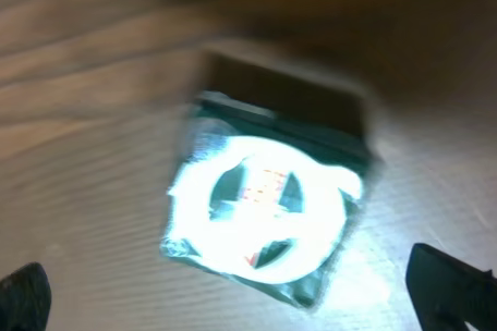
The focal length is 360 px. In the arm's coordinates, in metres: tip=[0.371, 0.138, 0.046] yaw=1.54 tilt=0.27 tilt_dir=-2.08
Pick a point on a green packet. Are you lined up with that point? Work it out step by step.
Green packet: at (265, 193)
Where the gripper would land: (239, 228)
Offset right in the image ≈ 0.009 m
Offset up in the image ≈ 0.013 m
Image right, in the arm's axes = (cos(yaw), sin(yaw)) = (cos(1.54), sin(1.54)) = (0.031, 1.000)
Image up, in the arm's axes = (-sin(yaw), cos(yaw)) = (-1.000, 0.031)
Move = offset right × image right + offset up × image up = 0.009 × (0.031, 1.000) + 0.013 × (-1.000, 0.031) = (-0.013, 0.009) m
Target = tip + move = (0.371, 0.138) + (-0.013, 0.009) = (0.358, 0.147) m
Length of the move = √((-0.013)² + 0.009²) = 0.016 m
Lined up (within 0.02 m)? 0.016 < 0.02, so yes
